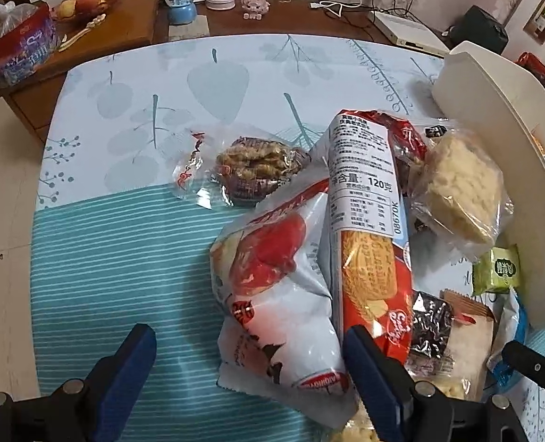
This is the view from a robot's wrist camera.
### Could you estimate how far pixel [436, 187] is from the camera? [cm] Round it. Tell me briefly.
Roughly 16 cm.

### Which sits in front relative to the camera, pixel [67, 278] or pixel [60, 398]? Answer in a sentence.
I'd say pixel [60, 398].

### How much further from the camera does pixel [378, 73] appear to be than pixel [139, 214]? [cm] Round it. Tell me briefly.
Around 11 cm deeper.

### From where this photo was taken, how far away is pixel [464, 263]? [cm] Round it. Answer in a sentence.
The depth is 21 cm.

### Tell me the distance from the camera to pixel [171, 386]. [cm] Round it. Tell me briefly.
About 15 cm.

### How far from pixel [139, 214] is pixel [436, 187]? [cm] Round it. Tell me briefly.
roughly 20 cm

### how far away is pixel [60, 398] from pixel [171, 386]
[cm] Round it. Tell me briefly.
Just about 11 cm.

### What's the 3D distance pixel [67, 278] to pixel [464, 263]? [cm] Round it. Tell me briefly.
31 cm

